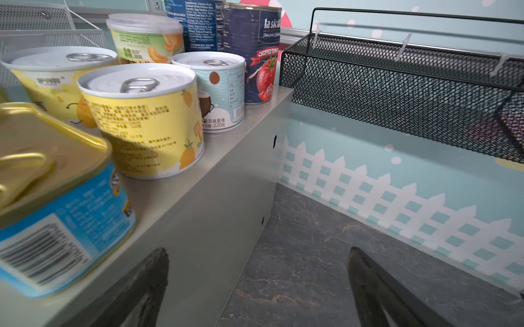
**Question:** How far is the yellow can @ (140, 98) beyond where the jaws currently end, along the gripper axis in inches?
**Answer:** 2.0 inches

**Question:** Quick one: depth of the tin @ (68, 215) in inches?
**Answer:** 2.9 inches

**Question:** Should the arm shift up or down, in the image from its camera, to be aimed at the yellow can @ (140, 98)?
**Answer:** up

**Question:** What planar nudge makes the fingers point straight at the tin @ (68, 215) in inches?
**Answer:** 3.0 inches to the left, 1.4 inches up

**Question:** left or right for the yellow can @ (140, 98)
**Answer:** left

